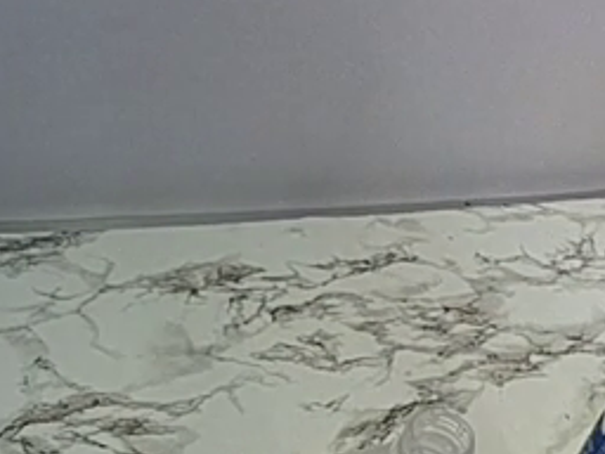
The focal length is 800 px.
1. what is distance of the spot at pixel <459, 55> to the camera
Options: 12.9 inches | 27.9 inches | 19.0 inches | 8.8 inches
27.9 inches
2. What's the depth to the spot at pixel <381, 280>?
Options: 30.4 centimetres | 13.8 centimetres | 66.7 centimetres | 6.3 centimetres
66.7 centimetres
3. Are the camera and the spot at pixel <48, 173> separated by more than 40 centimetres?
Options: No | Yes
Yes
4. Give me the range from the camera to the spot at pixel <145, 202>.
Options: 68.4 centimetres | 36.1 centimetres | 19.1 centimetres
68.4 centimetres
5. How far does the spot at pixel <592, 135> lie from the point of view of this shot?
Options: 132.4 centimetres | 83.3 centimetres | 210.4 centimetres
83.3 centimetres
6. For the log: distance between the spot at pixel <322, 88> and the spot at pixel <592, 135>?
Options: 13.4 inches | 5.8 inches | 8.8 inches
13.4 inches
